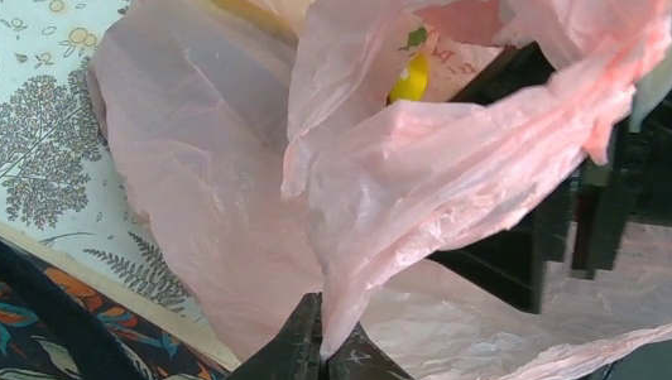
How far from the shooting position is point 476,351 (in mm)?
239

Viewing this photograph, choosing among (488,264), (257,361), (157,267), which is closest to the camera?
(257,361)

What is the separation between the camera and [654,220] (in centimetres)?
18.5

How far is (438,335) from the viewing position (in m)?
0.245

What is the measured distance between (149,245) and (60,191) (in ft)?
0.207

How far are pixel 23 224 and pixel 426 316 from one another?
24.4cm

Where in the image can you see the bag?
[212, 168]

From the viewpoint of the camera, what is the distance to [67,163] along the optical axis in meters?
0.335

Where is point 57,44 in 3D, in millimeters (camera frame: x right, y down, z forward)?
(-177, -92, 350)

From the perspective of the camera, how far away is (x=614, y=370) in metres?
0.367

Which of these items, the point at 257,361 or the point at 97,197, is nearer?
the point at 257,361

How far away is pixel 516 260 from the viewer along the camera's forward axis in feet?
0.674

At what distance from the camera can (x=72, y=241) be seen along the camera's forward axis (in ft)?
1.066

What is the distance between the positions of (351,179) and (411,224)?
0.015 m

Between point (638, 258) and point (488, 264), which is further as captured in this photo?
point (638, 258)

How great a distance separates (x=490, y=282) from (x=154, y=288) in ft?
0.679

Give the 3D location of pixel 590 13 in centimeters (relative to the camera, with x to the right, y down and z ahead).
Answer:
(5.2, -3.6, 11.4)

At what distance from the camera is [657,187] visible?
17.6cm
